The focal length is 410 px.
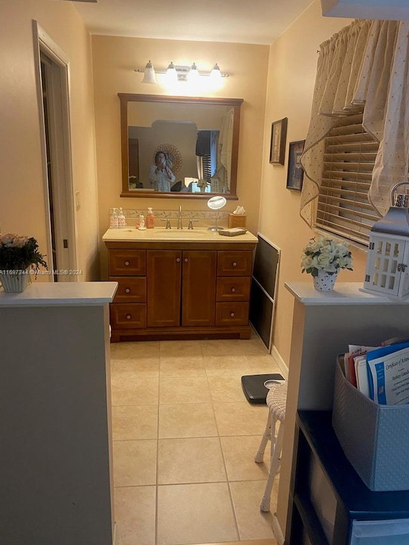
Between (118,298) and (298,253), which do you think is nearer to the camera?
(298,253)

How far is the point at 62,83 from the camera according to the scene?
2507 mm

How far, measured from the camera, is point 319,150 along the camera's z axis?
2.19 metres

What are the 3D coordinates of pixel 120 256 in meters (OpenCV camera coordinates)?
(-0.68, -0.13, 3.29)

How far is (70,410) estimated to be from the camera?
4.59 feet

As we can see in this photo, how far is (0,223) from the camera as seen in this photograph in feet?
4.90

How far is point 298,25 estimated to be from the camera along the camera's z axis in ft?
9.19

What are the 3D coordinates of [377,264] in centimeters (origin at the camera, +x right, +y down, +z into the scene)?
(61, -3, 145)

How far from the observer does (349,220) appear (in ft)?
6.70

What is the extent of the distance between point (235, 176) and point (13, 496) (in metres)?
3.06

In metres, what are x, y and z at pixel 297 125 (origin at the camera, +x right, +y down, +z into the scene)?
(0.63, -1.01, 2.79)

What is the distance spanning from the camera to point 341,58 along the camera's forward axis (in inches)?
74.7

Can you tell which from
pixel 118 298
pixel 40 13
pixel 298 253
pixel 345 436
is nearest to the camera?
pixel 345 436

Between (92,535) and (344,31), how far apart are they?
2380 millimetres

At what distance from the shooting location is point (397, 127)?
1.46m

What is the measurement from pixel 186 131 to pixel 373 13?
9.46 feet

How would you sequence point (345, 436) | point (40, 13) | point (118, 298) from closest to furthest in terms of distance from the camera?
point (345, 436) → point (40, 13) → point (118, 298)

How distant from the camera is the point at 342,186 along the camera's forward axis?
7.18 ft

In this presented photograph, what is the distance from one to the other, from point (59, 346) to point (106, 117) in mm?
2788

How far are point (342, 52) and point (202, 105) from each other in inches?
75.4

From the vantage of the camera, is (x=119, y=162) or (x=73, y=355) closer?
(x=73, y=355)

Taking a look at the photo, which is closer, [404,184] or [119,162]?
[404,184]

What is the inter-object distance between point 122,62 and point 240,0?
4.24 ft
